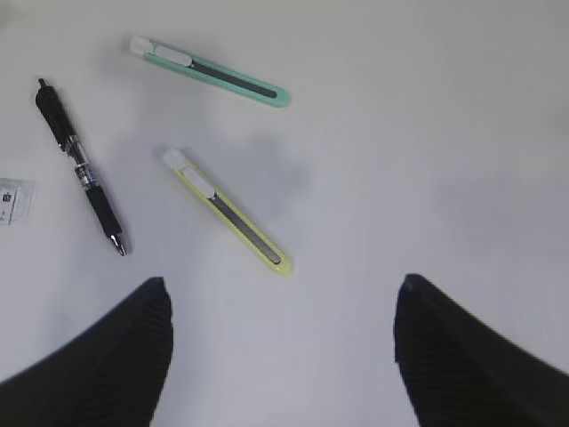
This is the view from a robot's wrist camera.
jaw alignment to the teal knife at pixel (209,72) - left 5cm and up 2cm
range to the pen at pixel (81,170) from gripper tips - 25cm
the teal knife at pixel (209,72) offset from the gripper tips along pointing direction - 26cm
the yellow knife at pixel (227,211) approach-axis distance ahead of gripper - 20cm
